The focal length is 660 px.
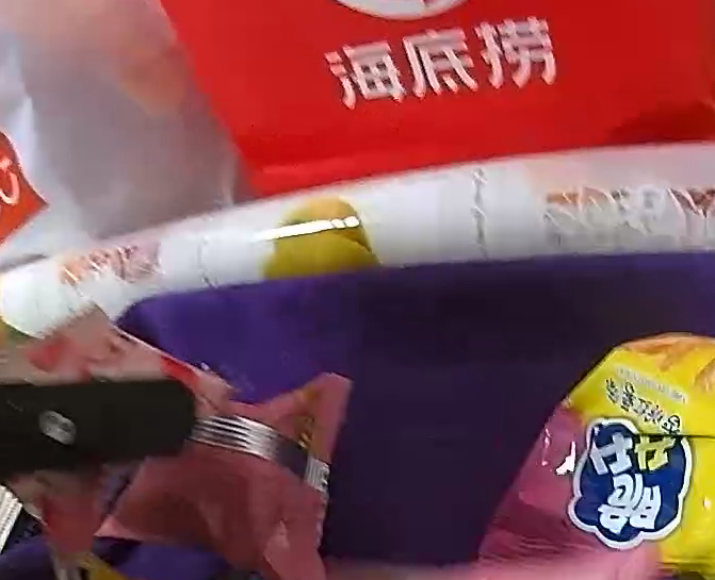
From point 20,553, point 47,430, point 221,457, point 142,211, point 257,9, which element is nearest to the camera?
point 47,430

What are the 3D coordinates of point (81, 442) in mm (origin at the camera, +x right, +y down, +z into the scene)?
(-57, 28, 124)

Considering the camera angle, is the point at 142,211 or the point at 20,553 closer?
the point at 20,553

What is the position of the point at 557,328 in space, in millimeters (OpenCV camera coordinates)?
(70, 13, 222)

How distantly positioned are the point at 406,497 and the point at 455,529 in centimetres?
2.2

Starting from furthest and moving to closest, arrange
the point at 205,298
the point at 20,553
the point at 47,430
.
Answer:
the point at 205,298
the point at 20,553
the point at 47,430

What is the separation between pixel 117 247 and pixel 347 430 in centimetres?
15.6

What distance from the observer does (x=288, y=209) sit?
0.267 meters

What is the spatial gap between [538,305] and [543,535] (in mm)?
92

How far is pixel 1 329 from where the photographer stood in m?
0.364

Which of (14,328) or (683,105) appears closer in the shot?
(683,105)

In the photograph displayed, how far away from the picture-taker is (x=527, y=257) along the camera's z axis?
227 mm

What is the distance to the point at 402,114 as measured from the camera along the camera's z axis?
10.96 inches

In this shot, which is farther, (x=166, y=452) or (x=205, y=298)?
(x=205, y=298)

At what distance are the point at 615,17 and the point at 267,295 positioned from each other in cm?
17.4

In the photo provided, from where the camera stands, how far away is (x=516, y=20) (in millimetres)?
230

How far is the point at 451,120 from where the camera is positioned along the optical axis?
10.68 inches

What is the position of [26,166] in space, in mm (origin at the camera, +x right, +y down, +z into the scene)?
(-179, -72, 318)

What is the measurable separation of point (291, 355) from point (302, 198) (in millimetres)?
64

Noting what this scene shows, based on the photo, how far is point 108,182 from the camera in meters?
0.328

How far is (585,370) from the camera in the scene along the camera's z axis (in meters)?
0.215

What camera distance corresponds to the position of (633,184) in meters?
0.208

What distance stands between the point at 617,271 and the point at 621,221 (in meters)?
0.017
